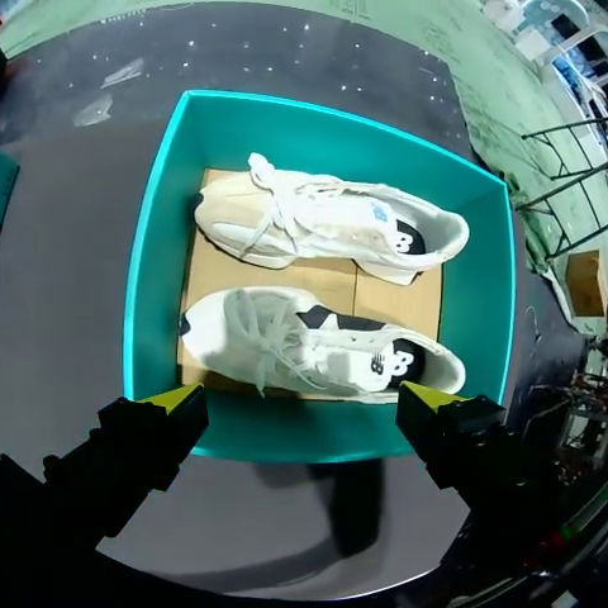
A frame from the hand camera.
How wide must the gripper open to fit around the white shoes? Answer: 8.5 cm
